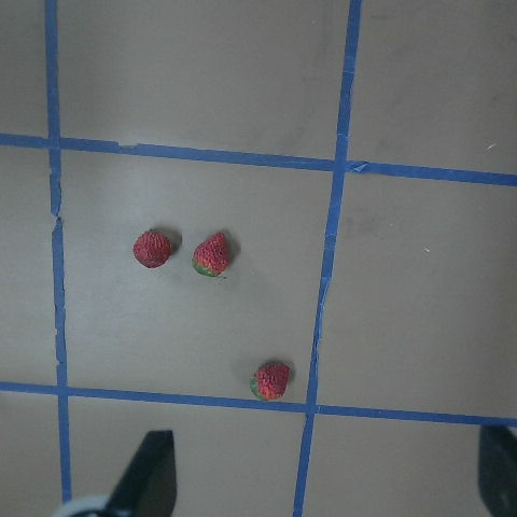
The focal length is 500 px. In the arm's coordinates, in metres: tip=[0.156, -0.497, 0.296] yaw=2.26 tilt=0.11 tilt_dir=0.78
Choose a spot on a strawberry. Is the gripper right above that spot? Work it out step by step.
Strawberry: at (211, 259)
Spot straight below the gripper: (299, 255)
Offset right in the image ≈ -0.074 m
Offset up in the image ≈ 0.004 m
Image right, in the arm's axes = (cos(yaw), sin(yaw)) = (cos(2.26), sin(2.26)) = (-0.636, 0.772)
Image up, in the arm's axes = (-sin(yaw), cos(yaw)) = (-0.772, -0.636)
Move = offset right × image right + offset up × image up = -0.074 × (-0.636, 0.772) + 0.004 × (-0.772, -0.636) = (0.044, -0.060) m
Goal = tip + move = (0.156, -0.497) + (0.044, -0.060) = (0.200, -0.557) m
Distance to move = √(0.044² + (-0.060)²) = 0.074 m
Lined up (within 0.02 m)? 0.074 ≥ 0.02, so no
